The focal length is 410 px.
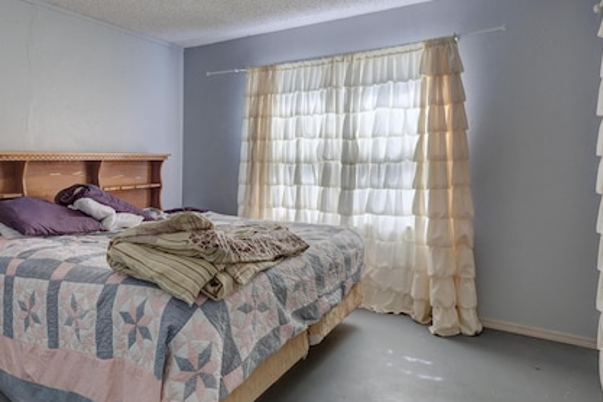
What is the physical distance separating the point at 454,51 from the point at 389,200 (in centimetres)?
129

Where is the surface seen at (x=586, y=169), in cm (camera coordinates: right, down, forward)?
(195, -24, 318)

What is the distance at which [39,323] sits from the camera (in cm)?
183

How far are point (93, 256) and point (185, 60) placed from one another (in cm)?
325

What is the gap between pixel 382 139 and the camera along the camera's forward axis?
3640mm

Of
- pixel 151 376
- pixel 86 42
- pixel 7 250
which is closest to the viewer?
pixel 151 376

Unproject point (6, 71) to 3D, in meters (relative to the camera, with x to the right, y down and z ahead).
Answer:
(-2.26, -0.98, 2.78)

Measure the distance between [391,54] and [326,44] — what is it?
26.8 inches

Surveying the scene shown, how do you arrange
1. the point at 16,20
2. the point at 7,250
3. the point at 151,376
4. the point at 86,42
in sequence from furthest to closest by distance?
the point at 86,42 > the point at 16,20 > the point at 7,250 > the point at 151,376

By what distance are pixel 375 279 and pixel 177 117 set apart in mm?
2759

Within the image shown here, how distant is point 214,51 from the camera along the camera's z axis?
4426 mm

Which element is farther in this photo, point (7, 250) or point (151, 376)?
point (7, 250)

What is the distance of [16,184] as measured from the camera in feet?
9.31

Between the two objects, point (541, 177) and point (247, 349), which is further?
point (541, 177)

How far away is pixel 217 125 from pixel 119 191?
4.40 feet

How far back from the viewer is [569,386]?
105 inches

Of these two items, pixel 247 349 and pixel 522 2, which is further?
pixel 522 2

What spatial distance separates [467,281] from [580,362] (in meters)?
0.75

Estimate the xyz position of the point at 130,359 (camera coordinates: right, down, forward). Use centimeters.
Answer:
(-66, 60, 157)

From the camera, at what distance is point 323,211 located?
3.93m

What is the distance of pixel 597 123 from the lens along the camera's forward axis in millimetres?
3121

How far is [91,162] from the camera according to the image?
3452 millimetres

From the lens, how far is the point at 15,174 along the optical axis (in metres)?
2.84
